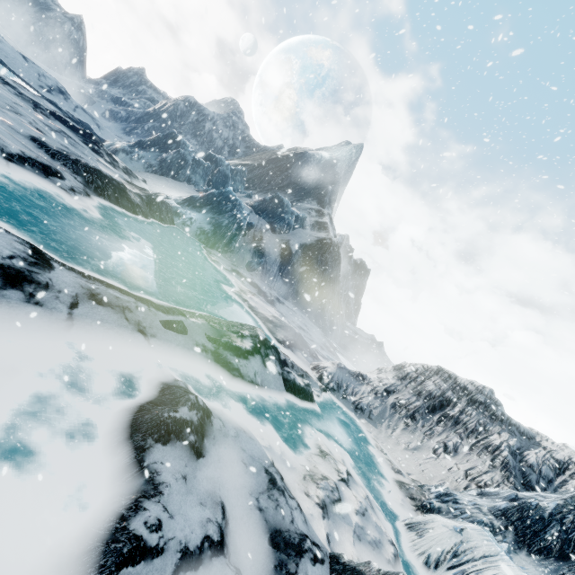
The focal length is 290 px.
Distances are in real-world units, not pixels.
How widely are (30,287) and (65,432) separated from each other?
8.81 ft

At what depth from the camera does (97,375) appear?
4.86 metres

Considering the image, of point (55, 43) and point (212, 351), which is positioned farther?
point (55, 43)

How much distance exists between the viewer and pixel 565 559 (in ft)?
27.7

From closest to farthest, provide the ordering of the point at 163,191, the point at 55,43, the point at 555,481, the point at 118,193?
the point at 555,481, the point at 118,193, the point at 163,191, the point at 55,43

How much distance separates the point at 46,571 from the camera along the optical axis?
255cm

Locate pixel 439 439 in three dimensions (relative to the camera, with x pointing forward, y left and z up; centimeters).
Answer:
(1345, -712, -712)

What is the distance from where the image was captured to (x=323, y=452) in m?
7.68

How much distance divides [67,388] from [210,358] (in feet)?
12.1

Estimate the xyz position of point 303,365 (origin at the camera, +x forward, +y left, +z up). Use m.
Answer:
(14.67, -0.80, -3.97)

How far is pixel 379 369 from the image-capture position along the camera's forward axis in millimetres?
17312

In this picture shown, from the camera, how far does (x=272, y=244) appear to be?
3475 cm

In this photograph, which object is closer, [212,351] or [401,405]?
[212,351]

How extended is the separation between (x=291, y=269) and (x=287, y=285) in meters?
2.22

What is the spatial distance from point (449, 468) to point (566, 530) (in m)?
3.76

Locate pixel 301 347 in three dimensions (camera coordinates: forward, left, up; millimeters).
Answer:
(16453, -797, -3419)

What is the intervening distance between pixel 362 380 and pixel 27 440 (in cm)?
1452

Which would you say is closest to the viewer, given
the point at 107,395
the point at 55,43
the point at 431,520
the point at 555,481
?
the point at 107,395

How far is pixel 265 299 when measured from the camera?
2359 centimetres

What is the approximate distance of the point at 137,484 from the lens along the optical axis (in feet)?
11.5

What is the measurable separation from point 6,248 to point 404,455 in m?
14.8

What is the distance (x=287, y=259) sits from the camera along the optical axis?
115 ft

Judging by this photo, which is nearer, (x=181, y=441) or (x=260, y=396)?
(x=181, y=441)
